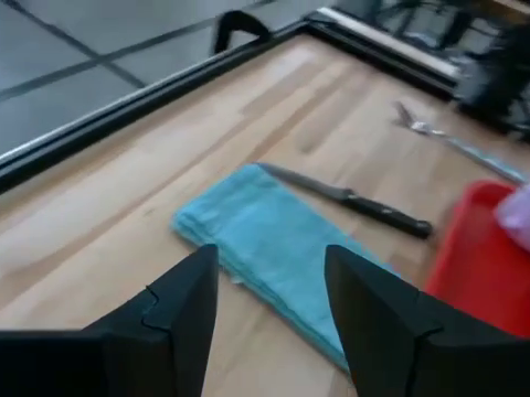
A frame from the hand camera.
Query: To shove the tray @ (486, 275) toward the middle of the image, which side of it do you press on, left or right? Answer in JSON.
Result: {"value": "right"}
Query: To spot the tray @ (486, 275) near the beginning of an edge-to-edge sweep of the photo, should the sweep begin at the left or right edge? Answer in JSON.
Result: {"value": "right"}
